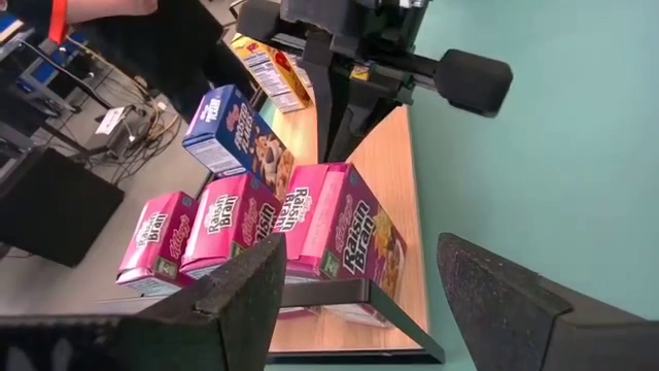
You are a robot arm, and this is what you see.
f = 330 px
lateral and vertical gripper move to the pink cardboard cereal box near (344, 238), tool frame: Left 4 mm, then down 36 mm.
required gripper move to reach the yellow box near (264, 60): Left 96 mm, then up 65 mm, then forward 347 mm.
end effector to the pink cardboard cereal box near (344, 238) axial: 73 mm.
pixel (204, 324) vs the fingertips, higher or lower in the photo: Lower.
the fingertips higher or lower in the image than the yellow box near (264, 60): Lower.
